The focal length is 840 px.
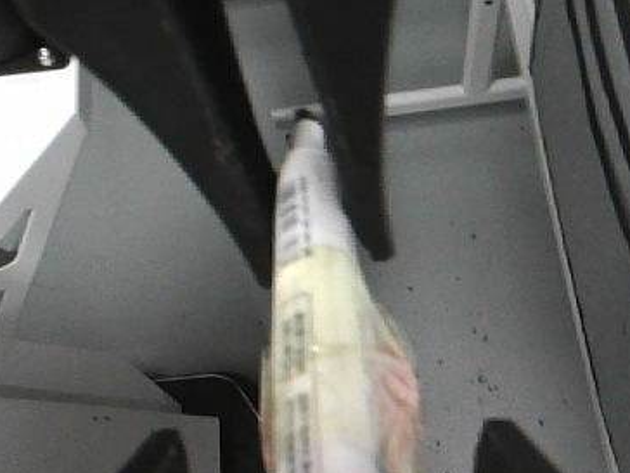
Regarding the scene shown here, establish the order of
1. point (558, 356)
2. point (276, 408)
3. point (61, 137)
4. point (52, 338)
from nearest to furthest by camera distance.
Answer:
point (276, 408) → point (61, 137) → point (558, 356) → point (52, 338)

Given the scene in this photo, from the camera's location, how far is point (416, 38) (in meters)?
1.308

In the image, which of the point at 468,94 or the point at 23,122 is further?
the point at 468,94

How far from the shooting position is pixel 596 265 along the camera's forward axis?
59.9cm

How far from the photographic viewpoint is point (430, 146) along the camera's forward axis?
1242mm

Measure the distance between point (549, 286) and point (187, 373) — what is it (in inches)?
19.71

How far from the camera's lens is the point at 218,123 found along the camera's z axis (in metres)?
0.139

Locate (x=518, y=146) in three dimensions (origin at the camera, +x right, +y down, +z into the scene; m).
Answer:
(0.294, -0.130, 1.223)

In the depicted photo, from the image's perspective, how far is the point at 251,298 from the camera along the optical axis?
1174 mm

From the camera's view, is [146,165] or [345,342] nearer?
[345,342]

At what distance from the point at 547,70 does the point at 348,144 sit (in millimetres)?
556

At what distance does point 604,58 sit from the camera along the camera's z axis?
506 millimetres

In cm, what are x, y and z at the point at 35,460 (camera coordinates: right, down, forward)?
(-19.9, 16.0, 60.9)

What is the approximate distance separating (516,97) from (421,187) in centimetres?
18.0

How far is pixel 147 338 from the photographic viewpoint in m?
1.166

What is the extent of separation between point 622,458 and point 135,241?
0.798 metres

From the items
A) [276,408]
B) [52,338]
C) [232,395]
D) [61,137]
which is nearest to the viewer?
[276,408]

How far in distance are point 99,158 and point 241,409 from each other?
1.616 feet

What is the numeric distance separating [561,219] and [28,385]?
1.462 feet

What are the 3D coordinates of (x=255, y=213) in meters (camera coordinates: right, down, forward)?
(-0.011, -0.004, 0.151)

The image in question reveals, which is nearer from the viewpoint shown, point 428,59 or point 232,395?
point 232,395

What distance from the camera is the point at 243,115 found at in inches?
6.04

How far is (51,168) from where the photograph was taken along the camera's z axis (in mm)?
488
